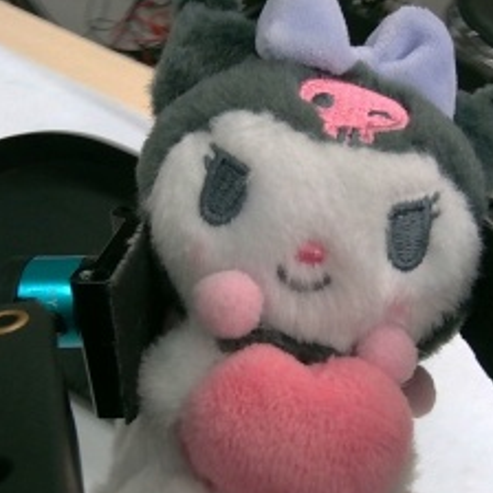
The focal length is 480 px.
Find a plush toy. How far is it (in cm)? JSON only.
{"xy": [322, 159], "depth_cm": 8.0}
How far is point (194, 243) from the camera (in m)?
0.083
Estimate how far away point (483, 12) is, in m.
0.882
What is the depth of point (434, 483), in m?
0.266
